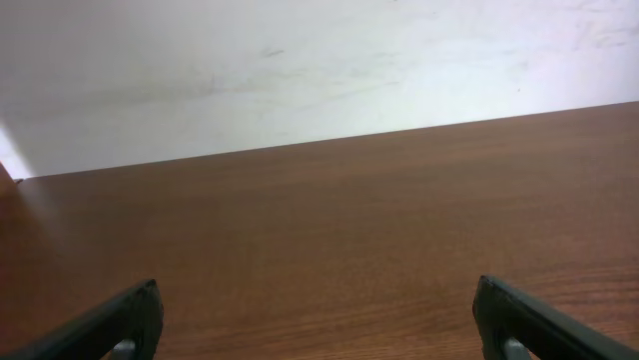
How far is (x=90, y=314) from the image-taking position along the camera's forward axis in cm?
7.1

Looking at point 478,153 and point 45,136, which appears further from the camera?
point 45,136

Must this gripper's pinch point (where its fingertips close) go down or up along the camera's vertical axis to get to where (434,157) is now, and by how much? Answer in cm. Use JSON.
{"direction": "up", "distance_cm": 7.1}

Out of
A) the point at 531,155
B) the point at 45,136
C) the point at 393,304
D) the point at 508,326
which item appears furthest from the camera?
the point at 45,136

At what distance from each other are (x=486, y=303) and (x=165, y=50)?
591 mm

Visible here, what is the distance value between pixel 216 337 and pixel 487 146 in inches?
19.13

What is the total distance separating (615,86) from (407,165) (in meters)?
0.466

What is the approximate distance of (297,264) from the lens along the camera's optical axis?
35.0 cm

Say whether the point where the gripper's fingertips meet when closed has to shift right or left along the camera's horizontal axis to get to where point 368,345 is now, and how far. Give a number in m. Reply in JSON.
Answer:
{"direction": "right", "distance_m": 0.040}

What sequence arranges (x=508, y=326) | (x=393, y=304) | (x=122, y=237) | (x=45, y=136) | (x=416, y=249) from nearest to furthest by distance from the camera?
(x=508, y=326) → (x=393, y=304) → (x=416, y=249) → (x=122, y=237) → (x=45, y=136)

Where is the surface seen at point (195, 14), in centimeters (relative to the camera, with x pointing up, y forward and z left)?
(26.3, 50.9, 19.8)

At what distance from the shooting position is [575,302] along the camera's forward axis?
0.901ft

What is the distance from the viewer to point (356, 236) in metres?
0.380

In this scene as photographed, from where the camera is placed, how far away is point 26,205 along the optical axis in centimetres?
53.4

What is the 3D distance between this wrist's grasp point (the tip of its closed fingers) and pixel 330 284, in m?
0.237

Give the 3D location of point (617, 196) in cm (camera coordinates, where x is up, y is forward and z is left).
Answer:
(-1.9, 38.9, -36.0)

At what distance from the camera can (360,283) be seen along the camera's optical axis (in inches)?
12.55

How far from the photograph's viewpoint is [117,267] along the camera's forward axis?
14.85 inches

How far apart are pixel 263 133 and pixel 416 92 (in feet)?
0.970

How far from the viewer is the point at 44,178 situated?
62.2 cm

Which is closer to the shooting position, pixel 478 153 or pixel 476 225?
pixel 476 225

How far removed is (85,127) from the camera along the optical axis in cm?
58.5

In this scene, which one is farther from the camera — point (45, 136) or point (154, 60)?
point (45, 136)

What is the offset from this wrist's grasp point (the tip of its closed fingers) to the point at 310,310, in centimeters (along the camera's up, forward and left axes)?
(-8.5, 20.2, 0.9)

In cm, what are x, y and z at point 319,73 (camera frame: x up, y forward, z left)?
(18.8, 56.7, 0.3)

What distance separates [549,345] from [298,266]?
0.297 metres
